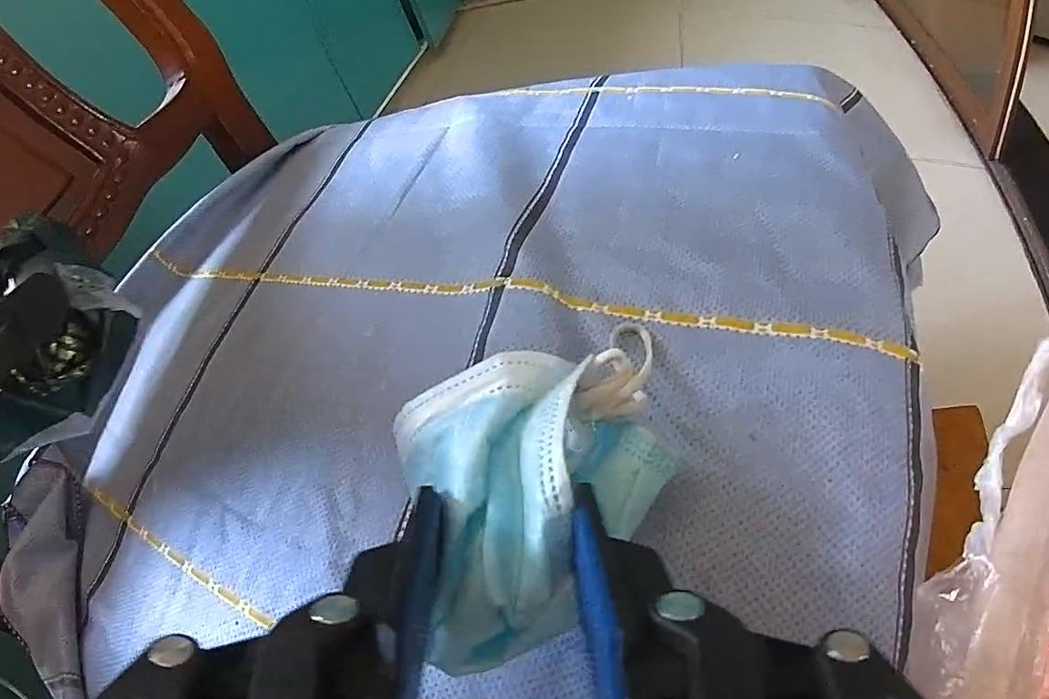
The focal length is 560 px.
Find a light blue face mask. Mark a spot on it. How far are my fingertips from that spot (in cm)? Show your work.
Where the fingertips would meet: at (515, 516), depth: about 12.9 cm
Light blue face mask: at (505, 438), depth: about 12.1 cm
Forward = object depth - fingertip depth = 12.1 - 12.9 = -0.8 cm
Right of the fingertips: about -0.2 cm
Down from the fingertips: about -2.0 cm
Straight-line distance = sqrt(forward^2 + right^2 + down^2) = sqrt((-0.8)^2 + (-0.2)^2 + (-2.0)^2) = 2.2 cm
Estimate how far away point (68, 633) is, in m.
0.187
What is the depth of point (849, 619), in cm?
12.2
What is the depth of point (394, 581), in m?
0.086
